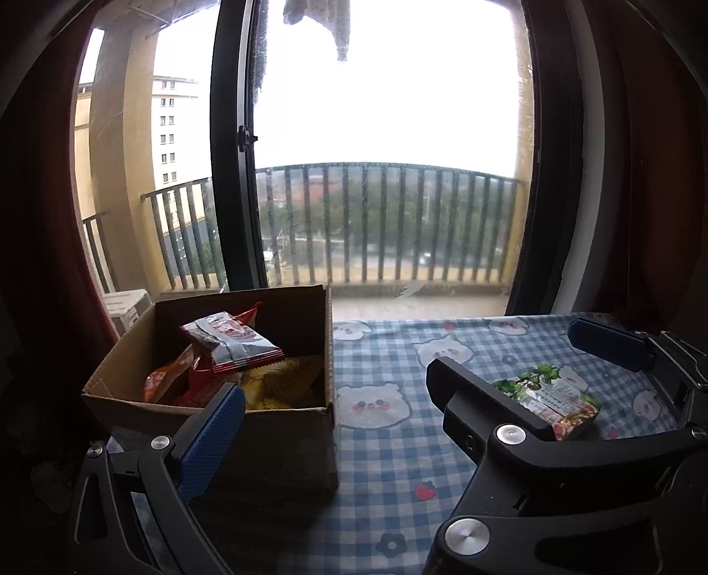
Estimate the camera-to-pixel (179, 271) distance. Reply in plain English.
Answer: 208.8cm or so.
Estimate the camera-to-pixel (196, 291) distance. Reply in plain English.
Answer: 210.7cm or so.
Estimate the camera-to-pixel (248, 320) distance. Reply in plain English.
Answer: 27.7cm or so.
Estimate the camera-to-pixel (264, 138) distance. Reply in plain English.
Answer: 50.7cm or so.
